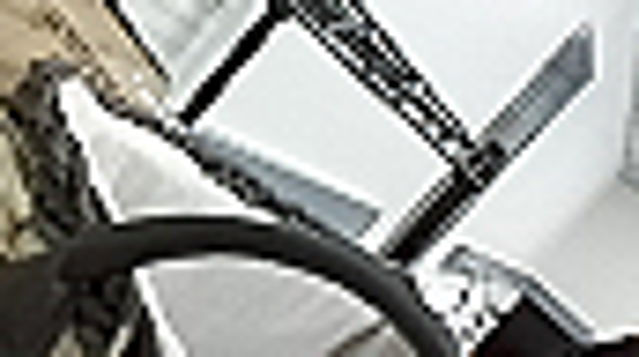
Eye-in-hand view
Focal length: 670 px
As seen in the photo, which lies farther from the camera: the point at <508, 241> or the point at <605, 197>?
1: the point at <605, 197>
2: the point at <508, 241>
1
Compare the depth of the point at <627, 70> and the point at <583, 174>; which is closer to the camera?
1: the point at <627, 70>
2: the point at <583, 174>
1
Which object has the greater depth, the point at <575, 11> or the point at <516, 278>?
1: the point at <575, 11>
2: the point at <516, 278>
2
The point at <494, 271> — depth?
1: 316 centimeters
2: 582 centimeters
3: 1072 centimeters
1
What's the length of the vector from the point at <516, 278> to the point at <508, 241>?
1: 84 centimeters
2: 119 centimeters
3: 171 centimeters
4: 244 centimeters
1
Estimate the true distance between the point at <494, 271> and the point at <627, 70>.
1: 13 centimeters
2: 116 centimeters
3: 55 centimeters
4: 26 centimeters
2
What distance is there between the point at <605, 197> and the point at <575, 11>?
1: 64 centimeters
2: 133 centimeters
3: 276 centimeters
3
